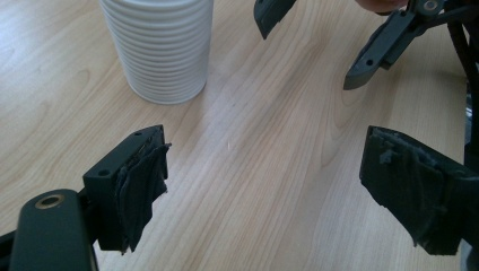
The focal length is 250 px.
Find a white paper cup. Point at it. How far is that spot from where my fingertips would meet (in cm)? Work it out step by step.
Where the fingertips would meet: pixel (261, 139), depth ~ 11.2 cm
White paper cup: pixel (160, 28), depth ~ 14.5 cm
Ahead = object depth - fingertip depth = 14.5 - 11.2 = 3.3 cm
Right of the fingertips ~ -5.6 cm
Down from the fingertips ~ -6.5 cm
Total distance = sqrt(ahead**2 + right**2 + down**2) = sqrt(3.3**2 + (-5.6)**2 + (-6.5)**2) = 9.2 cm
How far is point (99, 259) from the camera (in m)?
0.15
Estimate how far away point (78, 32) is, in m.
0.23
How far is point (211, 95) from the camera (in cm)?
22.5
